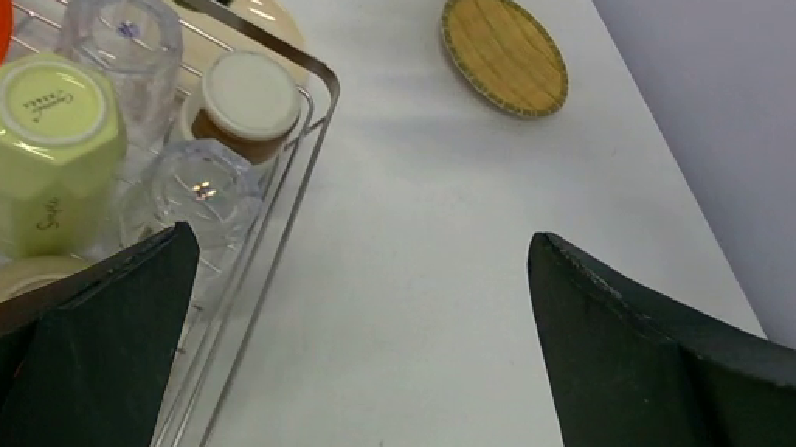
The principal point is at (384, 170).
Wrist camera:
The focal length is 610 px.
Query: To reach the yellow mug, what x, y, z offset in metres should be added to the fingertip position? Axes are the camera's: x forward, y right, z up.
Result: (0.129, -0.152, 0.032)
